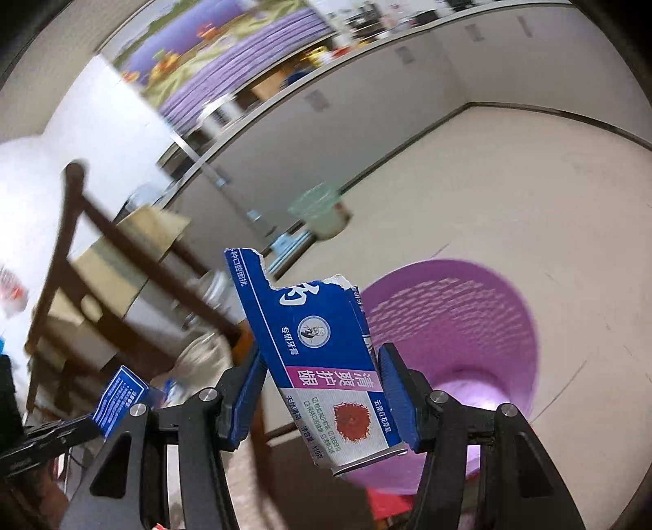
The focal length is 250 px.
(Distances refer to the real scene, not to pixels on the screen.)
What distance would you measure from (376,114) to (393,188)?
57.9 centimetres

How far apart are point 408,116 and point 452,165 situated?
2.051 ft

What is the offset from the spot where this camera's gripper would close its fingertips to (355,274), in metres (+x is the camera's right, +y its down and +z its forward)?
(0.132, -0.060, 0.873)

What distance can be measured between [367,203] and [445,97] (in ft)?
3.82

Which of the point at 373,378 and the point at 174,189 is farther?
the point at 174,189

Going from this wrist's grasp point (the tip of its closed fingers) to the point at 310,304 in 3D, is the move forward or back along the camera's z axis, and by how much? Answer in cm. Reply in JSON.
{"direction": "back", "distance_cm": 2.2}

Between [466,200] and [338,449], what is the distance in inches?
41.21

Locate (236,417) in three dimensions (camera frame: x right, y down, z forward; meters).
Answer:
(-0.027, 0.044, 0.069)

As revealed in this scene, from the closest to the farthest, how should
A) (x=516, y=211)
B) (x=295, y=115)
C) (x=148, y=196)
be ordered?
(x=516, y=211)
(x=295, y=115)
(x=148, y=196)

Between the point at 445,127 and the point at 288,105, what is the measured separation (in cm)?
111.3

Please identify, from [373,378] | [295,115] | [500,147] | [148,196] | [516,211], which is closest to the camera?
[373,378]

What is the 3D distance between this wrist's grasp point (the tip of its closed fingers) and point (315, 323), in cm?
3.1

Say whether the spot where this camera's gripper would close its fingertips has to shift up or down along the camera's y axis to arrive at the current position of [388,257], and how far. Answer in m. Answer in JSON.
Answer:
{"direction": "up", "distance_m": 0.126}

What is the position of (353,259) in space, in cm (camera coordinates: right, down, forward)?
(13.4, -9.1, 107.3)

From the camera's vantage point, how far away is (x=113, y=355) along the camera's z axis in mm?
430

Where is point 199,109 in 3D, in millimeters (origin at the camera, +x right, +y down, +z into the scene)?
(-964, -1339, 1453)

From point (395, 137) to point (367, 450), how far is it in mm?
1789

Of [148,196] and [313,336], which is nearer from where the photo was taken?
[313,336]

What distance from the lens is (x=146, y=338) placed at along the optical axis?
35.2 cm

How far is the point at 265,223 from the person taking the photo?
130.7 centimetres

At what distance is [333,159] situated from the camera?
1449 mm

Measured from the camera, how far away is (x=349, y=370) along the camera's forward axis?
0.10m

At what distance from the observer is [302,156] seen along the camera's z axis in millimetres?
1391

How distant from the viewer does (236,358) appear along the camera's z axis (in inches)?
13.10

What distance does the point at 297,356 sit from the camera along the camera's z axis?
0.326ft

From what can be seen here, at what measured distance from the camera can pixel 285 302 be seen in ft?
0.35

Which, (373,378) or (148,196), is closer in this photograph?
(373,378)
